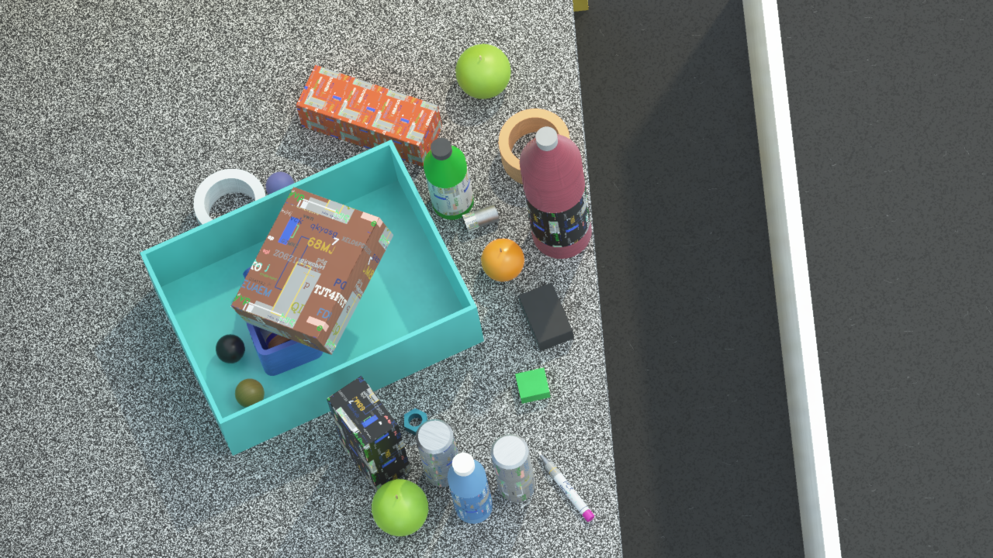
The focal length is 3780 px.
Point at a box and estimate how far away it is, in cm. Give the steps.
Location: (545, 316)
Edge pixels: (534, 289), (557, 344)
Size in pixels = √((557 − 534)² + (344 − 289)²) = 60 px
Real size ≈ 9.0 cm
Distance from the camera = focal length × real size ÷ size in pixels = 3780 × 9.0 ÷ 60 = 567.0 cm
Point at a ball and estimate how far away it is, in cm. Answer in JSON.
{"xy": [249, 392], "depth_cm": 543.2}
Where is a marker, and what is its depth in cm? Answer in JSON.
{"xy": [567, 489], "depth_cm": 536.0}
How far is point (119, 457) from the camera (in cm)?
545.5
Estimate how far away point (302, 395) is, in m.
5.371
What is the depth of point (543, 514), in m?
5.362
